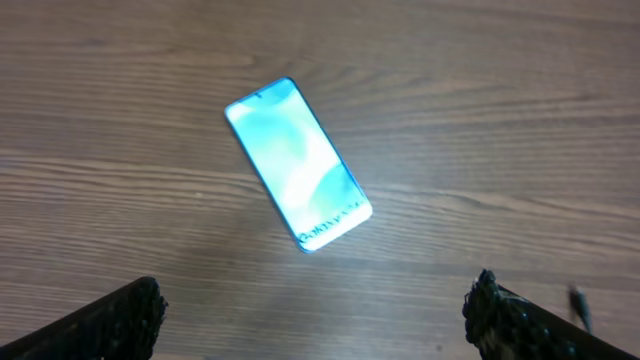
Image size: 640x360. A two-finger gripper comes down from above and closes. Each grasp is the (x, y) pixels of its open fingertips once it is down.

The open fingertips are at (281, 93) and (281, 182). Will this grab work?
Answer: No

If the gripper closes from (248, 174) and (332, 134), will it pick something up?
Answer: Yes

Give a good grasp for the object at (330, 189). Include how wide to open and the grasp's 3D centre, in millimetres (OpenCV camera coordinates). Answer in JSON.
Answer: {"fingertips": [[255, 187], [337, 140]], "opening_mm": 90, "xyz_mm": [-23, -16, 311]}

